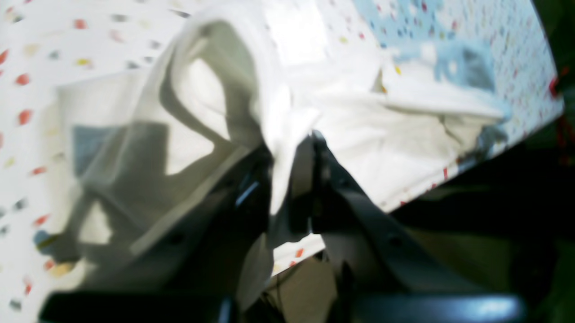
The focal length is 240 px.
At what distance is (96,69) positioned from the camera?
0.560 ft

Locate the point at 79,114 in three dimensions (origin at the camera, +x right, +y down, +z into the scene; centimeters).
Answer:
(-14.4, -3.4, 16.3)

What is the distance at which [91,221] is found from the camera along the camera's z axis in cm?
15.6

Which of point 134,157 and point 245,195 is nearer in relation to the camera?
point 245,195

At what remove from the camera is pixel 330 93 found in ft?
0.79

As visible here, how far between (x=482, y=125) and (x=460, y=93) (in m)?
0.07

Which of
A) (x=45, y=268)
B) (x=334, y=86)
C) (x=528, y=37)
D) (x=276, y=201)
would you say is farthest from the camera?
(x=528, y=37)

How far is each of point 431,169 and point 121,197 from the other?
307 mm

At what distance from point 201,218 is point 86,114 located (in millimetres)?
157

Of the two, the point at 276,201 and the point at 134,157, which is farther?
the point at 134,157

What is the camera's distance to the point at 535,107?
40.4 centimetres

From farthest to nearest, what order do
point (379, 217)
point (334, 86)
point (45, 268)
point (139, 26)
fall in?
point (334, 86)
point (139, 26)
point (45, 268)
point (379, 217)

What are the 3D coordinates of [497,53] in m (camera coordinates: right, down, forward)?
(0.320, -0.174, 0.375)

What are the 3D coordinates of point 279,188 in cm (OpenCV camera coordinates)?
(-0.5, 1.0, 10.0)

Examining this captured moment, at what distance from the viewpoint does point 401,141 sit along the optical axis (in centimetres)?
27.6

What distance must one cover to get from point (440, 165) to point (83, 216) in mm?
348

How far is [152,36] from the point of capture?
7.41 inches

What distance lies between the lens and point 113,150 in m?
0.16

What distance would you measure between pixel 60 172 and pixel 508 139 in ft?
1.69

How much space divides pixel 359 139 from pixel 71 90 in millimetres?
238

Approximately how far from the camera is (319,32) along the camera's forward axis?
0.25m

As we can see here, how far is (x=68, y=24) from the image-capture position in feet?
0.55
